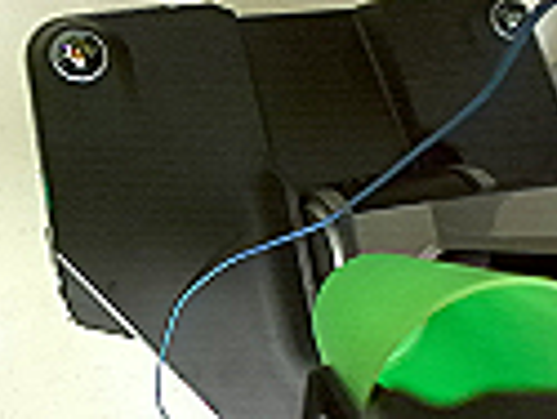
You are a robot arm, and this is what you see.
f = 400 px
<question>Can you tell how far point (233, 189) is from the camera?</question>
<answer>40.6 centimetres</answer>
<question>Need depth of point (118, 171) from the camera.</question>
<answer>39.1 centimetres</answer>
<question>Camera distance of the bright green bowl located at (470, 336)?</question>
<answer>17.5 centimetres</answer>
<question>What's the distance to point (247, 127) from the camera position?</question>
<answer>42.2 centimetres</answer>
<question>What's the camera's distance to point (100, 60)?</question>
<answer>40.1 centimetres</answer>
